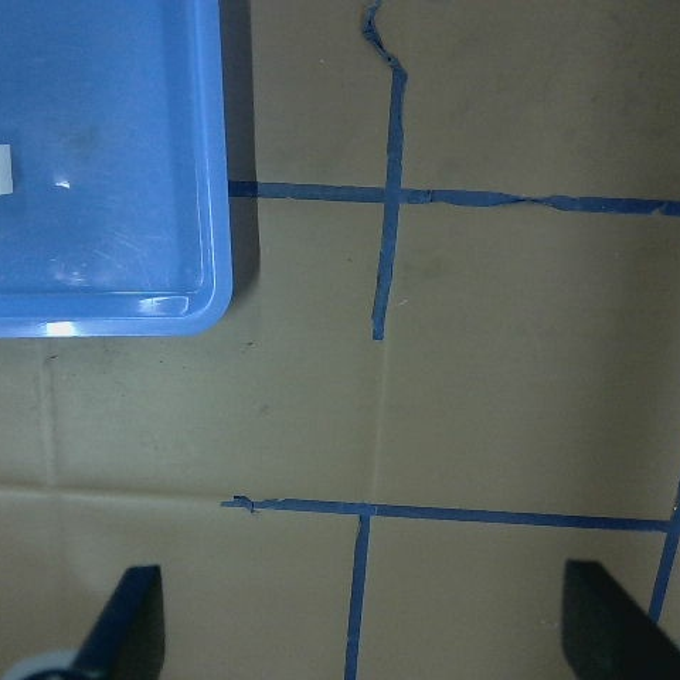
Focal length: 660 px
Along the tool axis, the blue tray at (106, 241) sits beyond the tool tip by 315 millimeters.
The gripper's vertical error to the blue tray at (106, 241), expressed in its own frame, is 93 millimeters up.
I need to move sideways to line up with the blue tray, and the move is 156 millimeters left.
